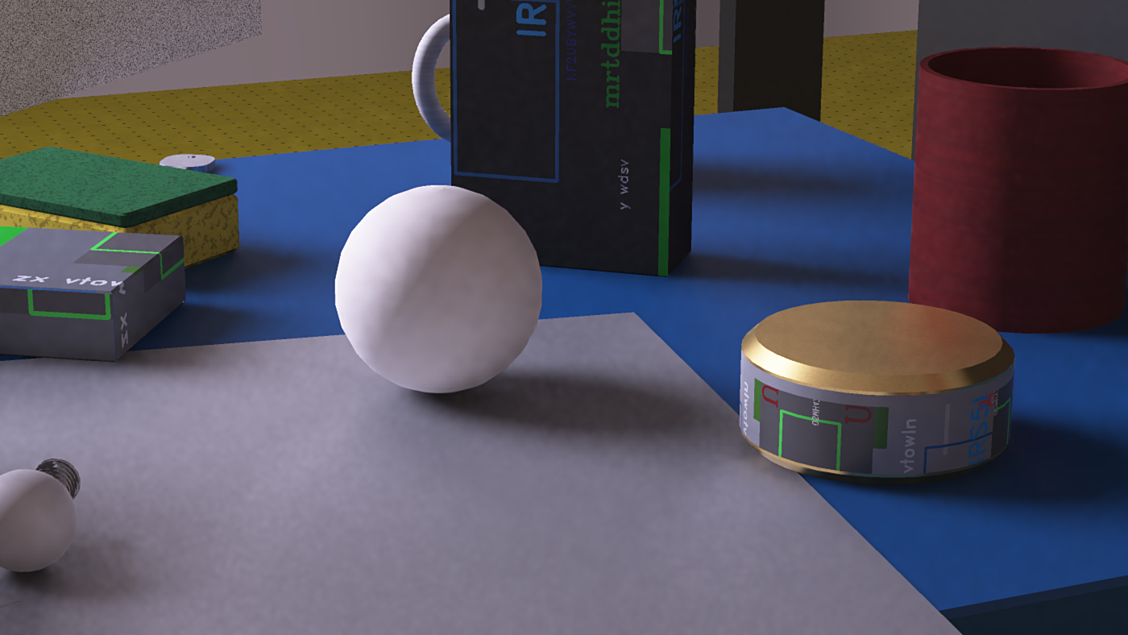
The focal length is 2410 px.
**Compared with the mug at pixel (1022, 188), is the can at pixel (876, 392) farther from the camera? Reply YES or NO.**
NO

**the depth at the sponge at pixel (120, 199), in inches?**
36.8

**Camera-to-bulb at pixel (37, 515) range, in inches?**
25.5

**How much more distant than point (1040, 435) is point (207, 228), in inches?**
7.2

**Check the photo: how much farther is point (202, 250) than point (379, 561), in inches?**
11.2

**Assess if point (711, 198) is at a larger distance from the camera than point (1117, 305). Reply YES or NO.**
YES

